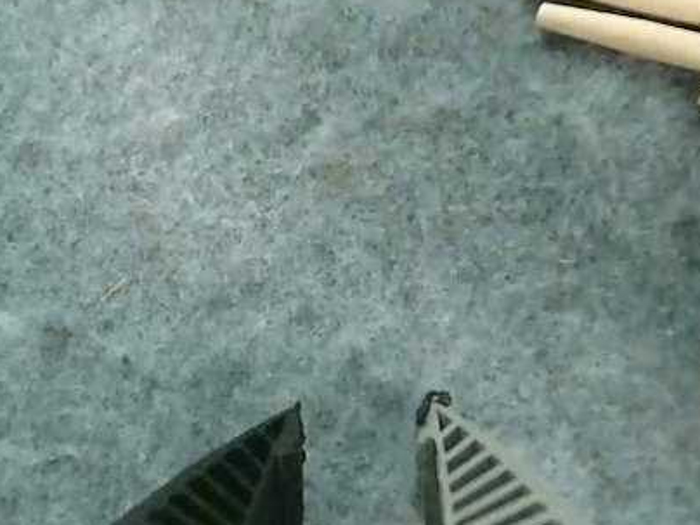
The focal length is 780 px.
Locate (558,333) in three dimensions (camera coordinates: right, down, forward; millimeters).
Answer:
(34, 12, 128)

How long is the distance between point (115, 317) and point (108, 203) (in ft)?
0.066

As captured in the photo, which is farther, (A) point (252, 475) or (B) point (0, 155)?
(B) point (0, 155)

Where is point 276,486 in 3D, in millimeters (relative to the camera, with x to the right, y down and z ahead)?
(-11, 32, 111)

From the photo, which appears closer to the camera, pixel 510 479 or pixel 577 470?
pixel 510 479

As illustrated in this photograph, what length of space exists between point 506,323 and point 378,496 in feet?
0.116

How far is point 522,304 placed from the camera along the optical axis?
12.9 centimetres

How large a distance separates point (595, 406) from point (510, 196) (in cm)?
3.7

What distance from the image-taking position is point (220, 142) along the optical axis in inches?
5.38

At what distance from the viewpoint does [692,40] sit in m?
0.129

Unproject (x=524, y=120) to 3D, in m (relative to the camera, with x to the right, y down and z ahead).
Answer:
(0.029, -0.023, 0.133)

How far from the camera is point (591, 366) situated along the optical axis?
0.127 metres

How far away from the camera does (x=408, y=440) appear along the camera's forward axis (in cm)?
12.7

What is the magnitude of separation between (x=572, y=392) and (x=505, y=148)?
42 mm

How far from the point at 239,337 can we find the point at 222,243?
0.016m

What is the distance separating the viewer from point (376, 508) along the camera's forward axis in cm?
12.6

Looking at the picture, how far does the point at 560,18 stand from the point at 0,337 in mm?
109

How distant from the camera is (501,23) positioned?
0.445 feet

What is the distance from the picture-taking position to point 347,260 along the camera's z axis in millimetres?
132

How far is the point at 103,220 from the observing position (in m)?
0.136

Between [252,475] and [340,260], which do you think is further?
[340,260]
